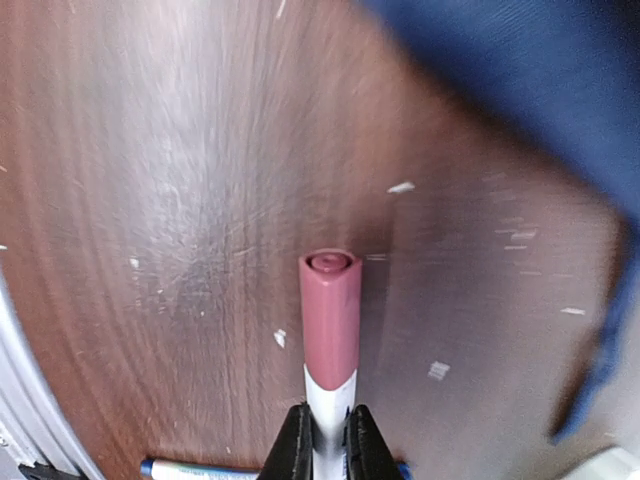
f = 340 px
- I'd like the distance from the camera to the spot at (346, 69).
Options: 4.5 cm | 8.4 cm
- 8.4 cm
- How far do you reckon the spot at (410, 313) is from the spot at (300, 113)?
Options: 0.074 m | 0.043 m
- 0.074 m
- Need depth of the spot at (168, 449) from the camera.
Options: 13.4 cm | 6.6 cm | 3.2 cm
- 13.4 cm
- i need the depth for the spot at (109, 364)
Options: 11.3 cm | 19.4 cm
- 11.3 cm
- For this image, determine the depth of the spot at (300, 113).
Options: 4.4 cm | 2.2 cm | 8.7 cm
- 8.7 cm
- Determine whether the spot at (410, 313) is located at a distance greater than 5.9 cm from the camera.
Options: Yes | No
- Yes
